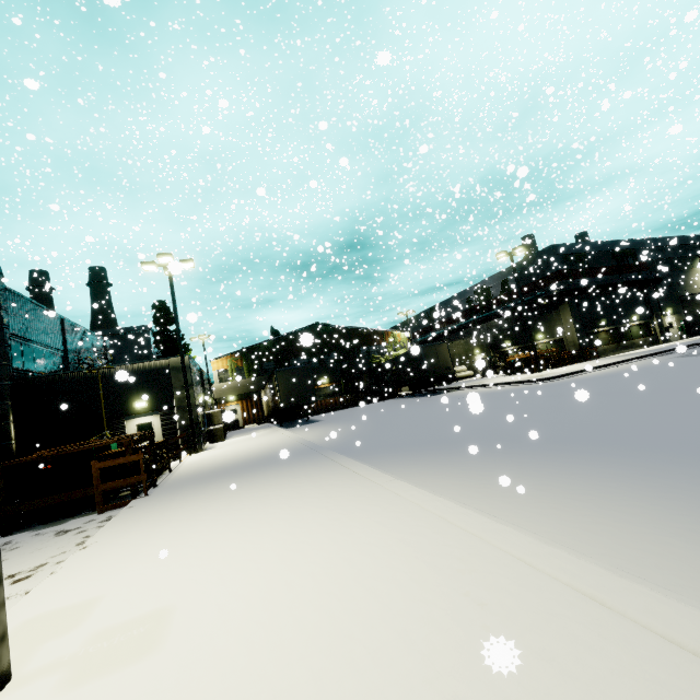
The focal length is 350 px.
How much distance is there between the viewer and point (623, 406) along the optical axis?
10.1 meters

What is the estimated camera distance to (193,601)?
3.50 m

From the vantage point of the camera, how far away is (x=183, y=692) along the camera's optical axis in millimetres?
2367

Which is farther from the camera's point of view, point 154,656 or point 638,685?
point 154,656

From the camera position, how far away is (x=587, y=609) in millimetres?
2385

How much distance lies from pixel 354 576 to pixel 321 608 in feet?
1.58

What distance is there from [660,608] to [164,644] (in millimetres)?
3661

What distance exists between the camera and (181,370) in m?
17.9

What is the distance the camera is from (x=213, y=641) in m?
2.82

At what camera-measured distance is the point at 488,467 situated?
6836mm

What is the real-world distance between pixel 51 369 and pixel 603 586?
2777cm

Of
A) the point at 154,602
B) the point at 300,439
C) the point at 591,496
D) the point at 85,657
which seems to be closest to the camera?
the point at 85,657

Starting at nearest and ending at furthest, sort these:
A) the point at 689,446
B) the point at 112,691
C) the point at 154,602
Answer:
the point at 112,691, the point at 154,602, the point at 689,446

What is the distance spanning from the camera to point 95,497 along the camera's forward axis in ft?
29.1

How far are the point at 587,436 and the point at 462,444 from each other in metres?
2.81

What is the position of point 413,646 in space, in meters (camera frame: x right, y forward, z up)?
(0.43, 2.37, -2.01)

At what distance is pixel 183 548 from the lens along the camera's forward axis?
16.3ft

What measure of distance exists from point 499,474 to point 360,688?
4963mm

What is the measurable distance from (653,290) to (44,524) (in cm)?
4782

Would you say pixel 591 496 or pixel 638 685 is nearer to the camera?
pixel 638 685

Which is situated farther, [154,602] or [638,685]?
[154,602]

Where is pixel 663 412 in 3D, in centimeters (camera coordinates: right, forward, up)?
(757, 845, -152)

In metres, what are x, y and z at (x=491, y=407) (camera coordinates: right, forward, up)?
(6.15, 15.19, -2.49)
